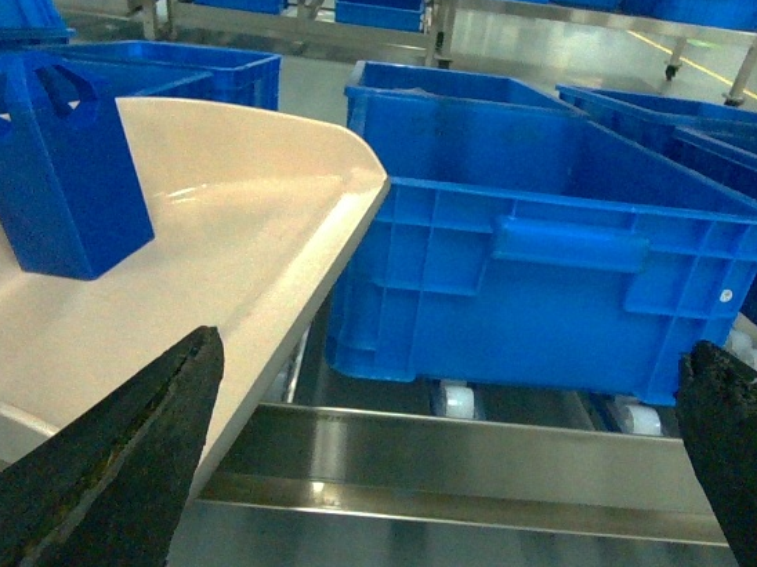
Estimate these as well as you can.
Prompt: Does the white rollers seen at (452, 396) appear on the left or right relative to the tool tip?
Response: right

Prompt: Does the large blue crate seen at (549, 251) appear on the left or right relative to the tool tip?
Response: right

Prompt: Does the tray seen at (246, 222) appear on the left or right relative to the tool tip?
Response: left

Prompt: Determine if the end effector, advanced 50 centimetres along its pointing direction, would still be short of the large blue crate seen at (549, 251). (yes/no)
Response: no

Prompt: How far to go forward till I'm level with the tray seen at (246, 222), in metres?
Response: 0.186 metres

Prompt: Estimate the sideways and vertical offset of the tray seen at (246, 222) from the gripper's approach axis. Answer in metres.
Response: left 0.083 metres / down 0.068 metres

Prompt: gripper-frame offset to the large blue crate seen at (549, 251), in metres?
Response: right 0.101 metres / down 0.120 metres / forward 0.246 metres

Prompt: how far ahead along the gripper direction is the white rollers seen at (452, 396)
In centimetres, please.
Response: 23.9 centimetres

